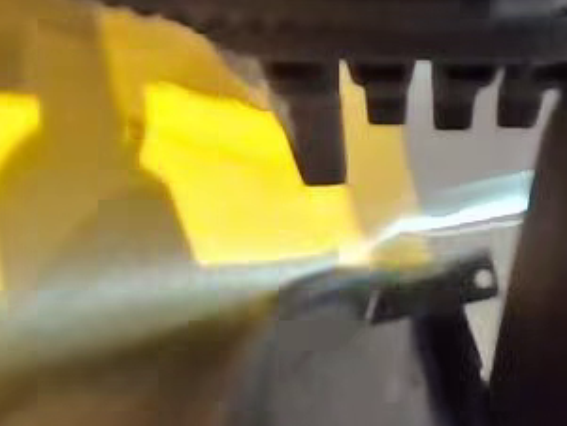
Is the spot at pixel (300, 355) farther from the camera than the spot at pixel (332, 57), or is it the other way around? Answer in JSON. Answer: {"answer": "spot at pixel (300, 355)"}
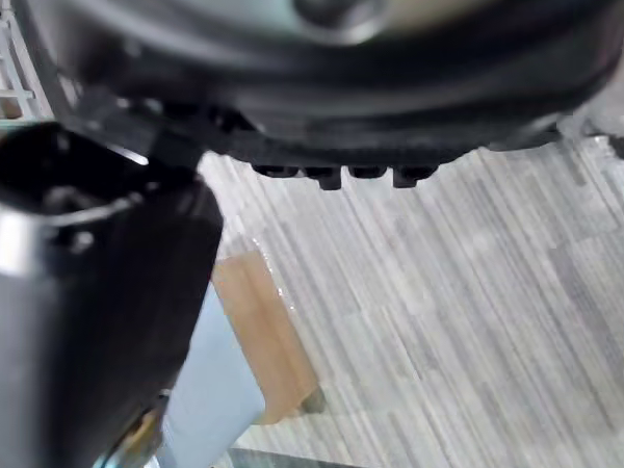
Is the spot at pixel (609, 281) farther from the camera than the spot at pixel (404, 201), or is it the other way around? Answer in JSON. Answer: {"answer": "spot at pixel (404, 201)"}
